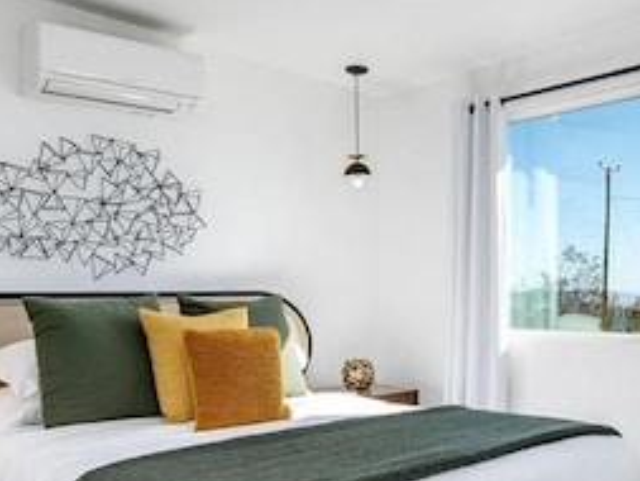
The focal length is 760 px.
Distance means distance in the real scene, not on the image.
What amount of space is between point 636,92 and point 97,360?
2.87m

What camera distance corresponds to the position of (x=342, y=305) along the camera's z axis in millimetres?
4868

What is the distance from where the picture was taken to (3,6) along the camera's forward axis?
3.57 meters

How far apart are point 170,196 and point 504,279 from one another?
191 cm

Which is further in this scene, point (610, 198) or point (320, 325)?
point (320, 325)

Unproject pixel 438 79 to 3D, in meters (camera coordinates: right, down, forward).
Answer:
(0.75, -0.99, 4.79)

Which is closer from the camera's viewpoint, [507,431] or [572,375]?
[507,431]

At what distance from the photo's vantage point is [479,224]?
432 centimetres

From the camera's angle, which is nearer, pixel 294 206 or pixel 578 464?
pixel 578 464

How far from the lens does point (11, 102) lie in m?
3.57

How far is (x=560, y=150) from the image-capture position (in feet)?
13.9

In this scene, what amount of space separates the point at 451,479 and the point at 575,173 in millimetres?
2576

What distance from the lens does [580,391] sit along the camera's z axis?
12.8ft

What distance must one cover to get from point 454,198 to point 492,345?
0.89 metres

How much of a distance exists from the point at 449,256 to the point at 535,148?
796 millimetres

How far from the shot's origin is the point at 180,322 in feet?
10.2

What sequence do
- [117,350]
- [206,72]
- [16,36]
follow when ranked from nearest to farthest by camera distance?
[117,350] → [16,36] → [206,72]

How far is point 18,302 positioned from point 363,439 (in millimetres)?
1804

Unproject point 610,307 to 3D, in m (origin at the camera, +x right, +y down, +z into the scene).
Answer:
(1.53, 0.36, 3.88)

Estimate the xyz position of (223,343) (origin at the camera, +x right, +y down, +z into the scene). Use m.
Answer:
(-0.36, 0.40, 2.94)

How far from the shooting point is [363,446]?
7.52 ft

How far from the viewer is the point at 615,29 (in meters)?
3.85

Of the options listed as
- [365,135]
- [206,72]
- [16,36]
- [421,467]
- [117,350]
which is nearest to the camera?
[421,467]
